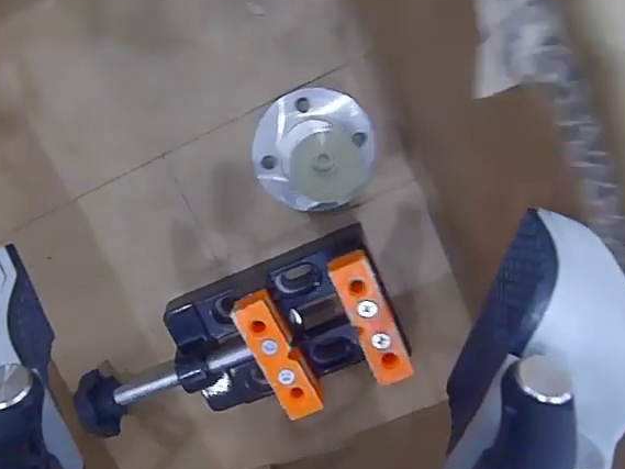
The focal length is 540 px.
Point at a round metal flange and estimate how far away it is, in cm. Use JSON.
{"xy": [319, 158], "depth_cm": 24.2}
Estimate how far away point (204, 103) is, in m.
0.251
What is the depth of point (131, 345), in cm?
27.9
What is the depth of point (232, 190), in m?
0.259
